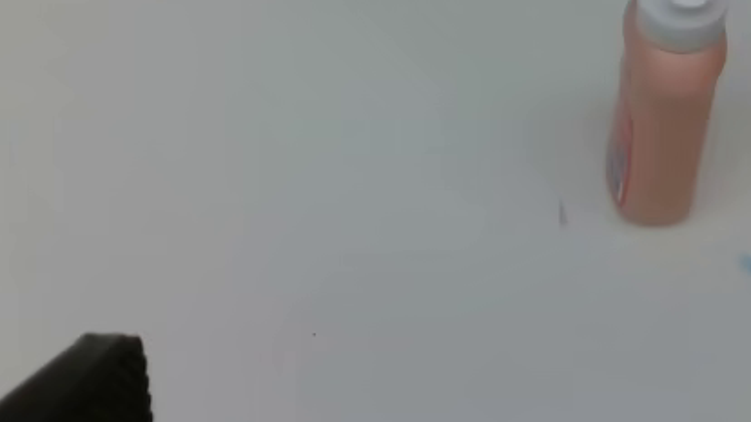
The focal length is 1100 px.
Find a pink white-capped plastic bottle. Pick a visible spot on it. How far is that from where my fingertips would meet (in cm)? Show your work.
Where the fingertips would meet: pixel (497, 365), depth: about 12.4 cm
Pink white-capped plastic bottle: pixel (670, 100), depth: about 35.8 cm
Ahead = object depth - fingertip depth = 35.8 - 12.4 = 23.4 cm
Right of the fingertips: about 6.3 cm
Down from the fingertips: about -2.9 cm
Distance = sqrt(ahead^2 + right^2 + down^2) = sqrt(23.4^2 + 6.3^2 + (-2.9)^2) = 24.4 cm
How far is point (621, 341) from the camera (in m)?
0.39
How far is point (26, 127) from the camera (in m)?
0.47
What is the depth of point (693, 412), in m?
0.37
